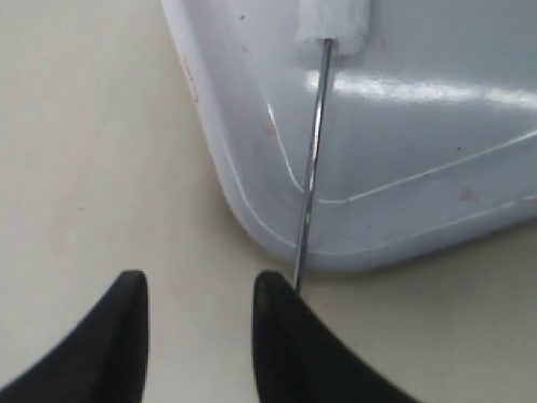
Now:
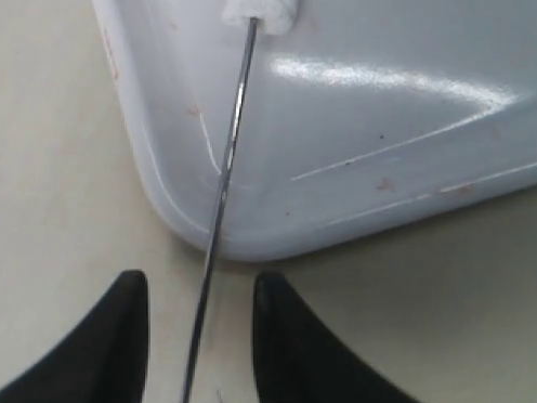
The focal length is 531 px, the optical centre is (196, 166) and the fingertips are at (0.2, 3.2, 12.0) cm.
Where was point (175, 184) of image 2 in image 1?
[260, 201]
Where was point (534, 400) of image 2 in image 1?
out of view
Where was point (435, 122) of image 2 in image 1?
[511, 132]
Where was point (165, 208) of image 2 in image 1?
[250, 224]
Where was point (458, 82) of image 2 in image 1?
[531, 94]
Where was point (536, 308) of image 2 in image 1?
out of view
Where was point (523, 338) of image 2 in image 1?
out of view
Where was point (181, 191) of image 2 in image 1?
[265, 207]
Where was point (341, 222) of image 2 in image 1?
[427, 232]
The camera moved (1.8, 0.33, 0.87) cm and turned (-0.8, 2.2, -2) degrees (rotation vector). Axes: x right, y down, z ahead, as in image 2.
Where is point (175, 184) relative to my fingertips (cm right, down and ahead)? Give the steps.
Same point in image 1: (260, 201)
Lens distortion: small
Without the rotation = (260, 201) rotated by (0.8, -2.2, 2) degrees = (238, 195)
Parallax in x = 238 − 175 = 63 px
Pixels from centre = 238 − 196 = 42 px
Depth = (focal length × move right − pixels from centre × move ahead) / parallax = (531 × 1.8 − 42 × 0.87) / 63 = (955.8 − 36.54) / 63 = 919.26 / 63 = 14.6 cm
Right of the camera = (x − centre x) × depth / focal length = (175 − 196) × 14.6 / 531 = -0.6 cm
Down from the camera = (y − centre y) × depth / focal length = (184 − 166) × 14.6 / 531 = 0.5 cm
From the fingertips = (right, down, depth) − fingertips = (-0.6, 0.5, 14.6) − (0.2, 3.2, 12.0) = (-0.8, -2.7, 2.6) cm
Between the fingers? no
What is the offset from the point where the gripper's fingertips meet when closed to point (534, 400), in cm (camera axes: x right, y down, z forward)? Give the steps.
Same point in image 1: out of view, so can't triangulate
Estimated depth ≈ 12.4 cm
Right of the camera = (x − centre x) × depth / focal length = (534 − 196) × 12.4 / 531 = 7.9 cm
Down from the camera = (y − centre y) × depth / focal length = (400 − 166) × 12.4 / 531 = 5.5 cm
From the fingertips = (right, down, depth) − fingertips = (7.9, 5.5, 12.4) − (0.2, 3.2, 12.0) = (7.7, 2.3, 0.4) cm
Between the fingers? no
